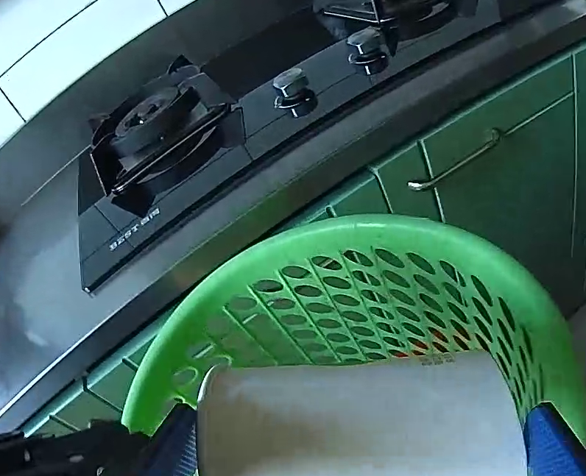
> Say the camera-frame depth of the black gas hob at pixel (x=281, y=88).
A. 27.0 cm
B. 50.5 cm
B.
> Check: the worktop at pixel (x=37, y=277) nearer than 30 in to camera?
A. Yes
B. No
A.
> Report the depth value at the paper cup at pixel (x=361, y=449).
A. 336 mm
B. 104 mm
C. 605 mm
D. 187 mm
B.
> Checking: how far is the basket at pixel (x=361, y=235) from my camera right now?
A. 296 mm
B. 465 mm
A.
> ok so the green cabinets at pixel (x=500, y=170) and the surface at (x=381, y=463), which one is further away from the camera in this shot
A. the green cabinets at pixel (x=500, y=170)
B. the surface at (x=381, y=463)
A.
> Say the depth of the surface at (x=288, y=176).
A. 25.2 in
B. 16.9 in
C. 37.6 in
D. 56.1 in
B.
